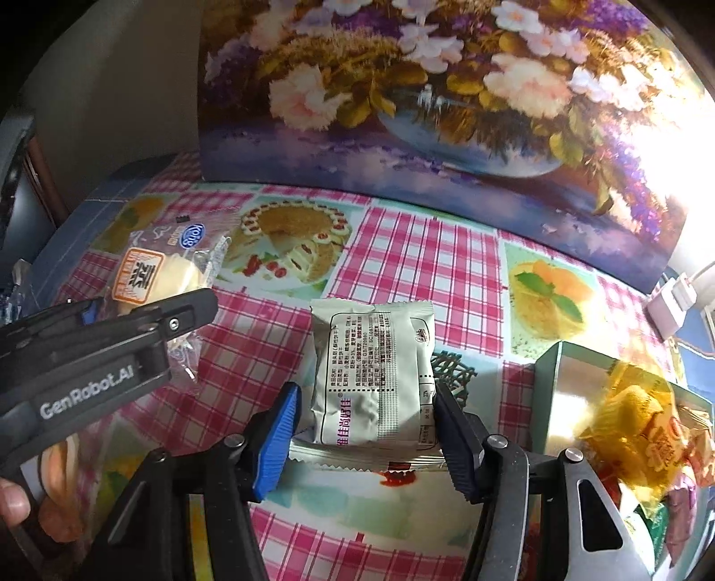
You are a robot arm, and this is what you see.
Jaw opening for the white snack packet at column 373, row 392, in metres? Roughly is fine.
about 0.05 m
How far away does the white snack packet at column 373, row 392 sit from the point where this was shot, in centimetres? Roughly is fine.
about 11 cm
